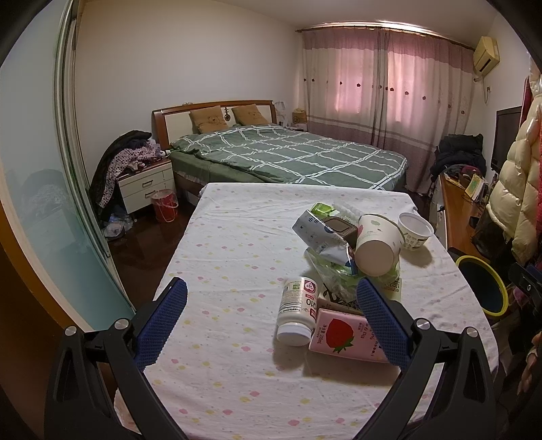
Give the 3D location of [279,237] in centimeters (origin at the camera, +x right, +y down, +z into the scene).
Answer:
(2.1, 2.9, 42.3)

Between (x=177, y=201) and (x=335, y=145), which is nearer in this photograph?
(x=177, y=201)

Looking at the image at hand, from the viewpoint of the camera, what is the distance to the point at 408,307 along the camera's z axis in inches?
10.34

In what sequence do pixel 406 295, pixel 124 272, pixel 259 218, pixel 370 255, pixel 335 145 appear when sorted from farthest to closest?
pixel 335 145 > pixel 124 272 > pixel 259 218 > pixel 406 295 > pixel 370 255

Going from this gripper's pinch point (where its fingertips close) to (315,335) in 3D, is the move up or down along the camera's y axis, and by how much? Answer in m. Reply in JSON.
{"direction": "down", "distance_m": 0.090}

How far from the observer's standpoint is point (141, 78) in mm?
1535

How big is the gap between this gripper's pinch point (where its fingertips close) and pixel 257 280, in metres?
0.203

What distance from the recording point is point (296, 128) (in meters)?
3.432

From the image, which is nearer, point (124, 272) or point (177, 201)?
point (124, 272)

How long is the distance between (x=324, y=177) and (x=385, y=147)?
222.9cm

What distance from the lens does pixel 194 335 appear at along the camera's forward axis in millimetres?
235

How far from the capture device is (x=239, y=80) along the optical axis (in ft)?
8.035

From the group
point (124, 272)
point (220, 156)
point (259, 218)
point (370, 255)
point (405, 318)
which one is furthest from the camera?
point (220, 156)

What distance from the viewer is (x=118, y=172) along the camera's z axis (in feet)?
4.936

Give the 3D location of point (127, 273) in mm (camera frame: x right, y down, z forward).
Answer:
(-1057, 377, 1266)

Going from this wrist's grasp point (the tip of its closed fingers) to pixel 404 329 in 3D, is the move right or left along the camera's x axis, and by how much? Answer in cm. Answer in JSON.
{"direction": "right", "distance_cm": 5.4}

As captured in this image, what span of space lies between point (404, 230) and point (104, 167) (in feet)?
7.292

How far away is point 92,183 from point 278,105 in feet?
9.716

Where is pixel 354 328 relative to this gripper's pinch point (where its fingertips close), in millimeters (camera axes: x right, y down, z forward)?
(95, 82, 64)

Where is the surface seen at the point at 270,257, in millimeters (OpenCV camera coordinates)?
(3, 62, 371)

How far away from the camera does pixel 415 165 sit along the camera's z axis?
93.69 inches

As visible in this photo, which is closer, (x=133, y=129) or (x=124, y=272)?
(x=124, y=272)

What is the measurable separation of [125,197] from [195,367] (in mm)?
1931

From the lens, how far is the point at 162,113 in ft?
6.138

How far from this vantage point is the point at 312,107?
322.6 centimetres

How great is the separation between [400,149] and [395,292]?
121.78 inches

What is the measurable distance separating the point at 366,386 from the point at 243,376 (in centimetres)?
14.9
